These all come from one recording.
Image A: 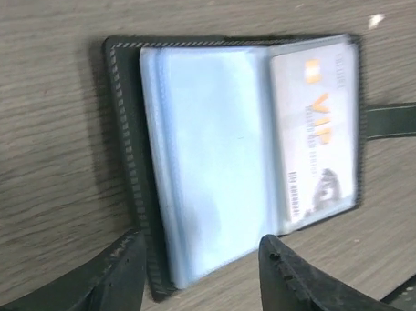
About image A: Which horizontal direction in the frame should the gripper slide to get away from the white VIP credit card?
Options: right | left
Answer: left
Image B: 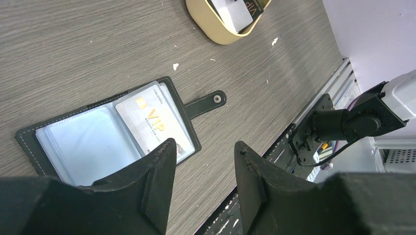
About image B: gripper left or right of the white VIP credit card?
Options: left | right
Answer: right
